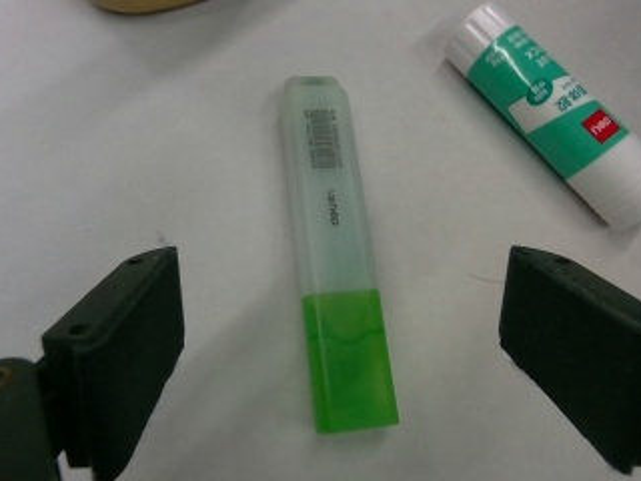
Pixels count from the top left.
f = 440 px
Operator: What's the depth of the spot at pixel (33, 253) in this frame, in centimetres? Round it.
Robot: 14 cm
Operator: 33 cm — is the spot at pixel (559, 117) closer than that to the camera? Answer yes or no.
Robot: Yes
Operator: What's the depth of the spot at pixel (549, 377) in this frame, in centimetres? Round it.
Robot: 9 cm
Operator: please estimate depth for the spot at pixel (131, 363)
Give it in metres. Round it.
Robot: 0.07 m
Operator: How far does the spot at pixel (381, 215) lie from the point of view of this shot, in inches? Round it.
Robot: 6 in
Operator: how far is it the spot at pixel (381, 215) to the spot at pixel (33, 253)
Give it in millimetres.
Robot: 118 mm
